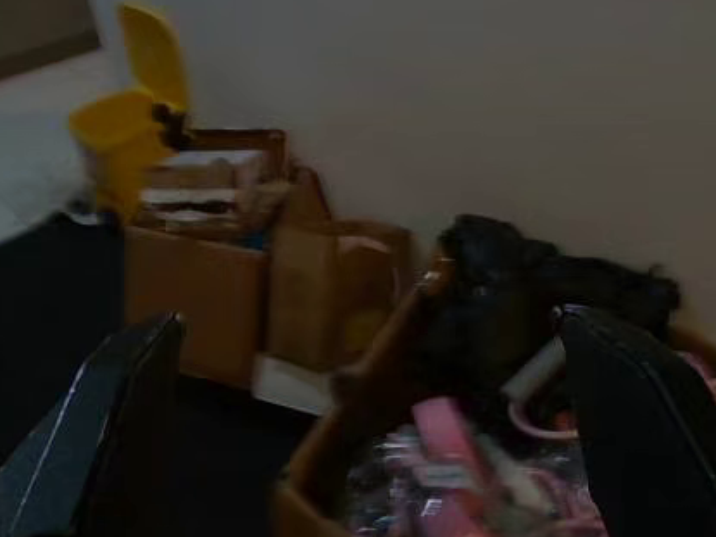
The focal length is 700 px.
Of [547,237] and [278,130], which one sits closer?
[547,237]

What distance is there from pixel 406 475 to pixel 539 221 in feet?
1.45

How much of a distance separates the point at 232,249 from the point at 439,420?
481mm

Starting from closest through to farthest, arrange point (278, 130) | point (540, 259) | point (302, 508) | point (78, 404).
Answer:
point (78, 404)
point (302, 508)
point (540, 259)
point (278, 130)

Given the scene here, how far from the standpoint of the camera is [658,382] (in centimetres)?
8.6

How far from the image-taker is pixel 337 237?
1055 millimetres

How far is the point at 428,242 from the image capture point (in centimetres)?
115.7

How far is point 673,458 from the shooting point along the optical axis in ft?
0.26

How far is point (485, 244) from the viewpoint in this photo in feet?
2.87

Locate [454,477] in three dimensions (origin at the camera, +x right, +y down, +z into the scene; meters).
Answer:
(0.087, 0.189, 0.650)

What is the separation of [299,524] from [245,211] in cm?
52.9

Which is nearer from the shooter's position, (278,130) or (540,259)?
(540,259)

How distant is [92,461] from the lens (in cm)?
7.1

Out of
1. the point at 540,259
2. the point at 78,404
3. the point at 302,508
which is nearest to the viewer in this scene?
the point at 78,404

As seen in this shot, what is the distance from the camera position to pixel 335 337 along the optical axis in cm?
108.9

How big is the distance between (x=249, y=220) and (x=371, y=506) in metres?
0.53

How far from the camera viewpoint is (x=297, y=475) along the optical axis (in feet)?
2.40

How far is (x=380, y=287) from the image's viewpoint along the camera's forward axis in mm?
1140

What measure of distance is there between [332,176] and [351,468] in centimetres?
60.7

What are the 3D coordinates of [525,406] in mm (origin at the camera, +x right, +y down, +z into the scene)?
(181, 149, 781)

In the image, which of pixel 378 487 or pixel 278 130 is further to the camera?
pixel 278 130

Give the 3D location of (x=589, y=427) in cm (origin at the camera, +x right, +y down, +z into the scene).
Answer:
(3.3, 2.2, 10.2)

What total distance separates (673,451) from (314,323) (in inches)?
38.99
